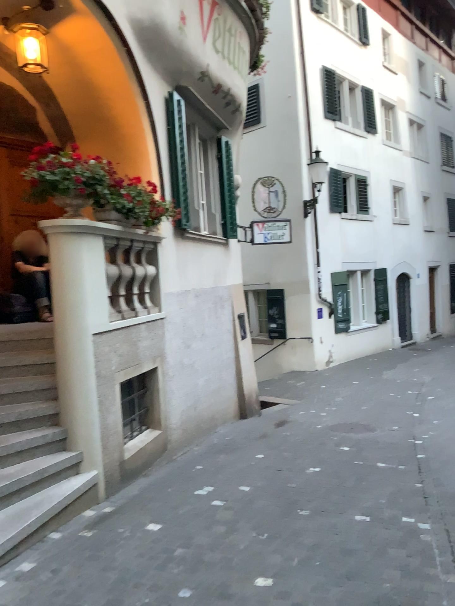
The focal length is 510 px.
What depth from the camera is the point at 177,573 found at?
2.88m

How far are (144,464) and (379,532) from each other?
2274mm

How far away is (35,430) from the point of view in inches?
154

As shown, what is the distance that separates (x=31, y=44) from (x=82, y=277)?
1.95 metres

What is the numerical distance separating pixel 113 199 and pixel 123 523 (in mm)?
2593

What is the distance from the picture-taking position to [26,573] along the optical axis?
9.46 feet

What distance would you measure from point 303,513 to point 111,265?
271 cm

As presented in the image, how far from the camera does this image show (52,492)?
3594 millimetres

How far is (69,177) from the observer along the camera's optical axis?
3914mm

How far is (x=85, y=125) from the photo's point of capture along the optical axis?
4.14 meters

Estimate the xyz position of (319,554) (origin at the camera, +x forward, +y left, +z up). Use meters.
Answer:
(3.13, -0.58, -1.59)

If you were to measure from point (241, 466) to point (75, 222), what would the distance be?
9.09 ft

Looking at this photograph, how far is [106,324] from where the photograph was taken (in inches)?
170

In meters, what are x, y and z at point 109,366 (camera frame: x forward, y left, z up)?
(4.36, 1.01, -0.61)

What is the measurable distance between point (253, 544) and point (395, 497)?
4.85 feet

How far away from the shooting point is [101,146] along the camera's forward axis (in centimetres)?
411

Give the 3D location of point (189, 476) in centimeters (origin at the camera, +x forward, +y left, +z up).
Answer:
(465, 34, -165)

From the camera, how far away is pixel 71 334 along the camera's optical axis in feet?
13.3
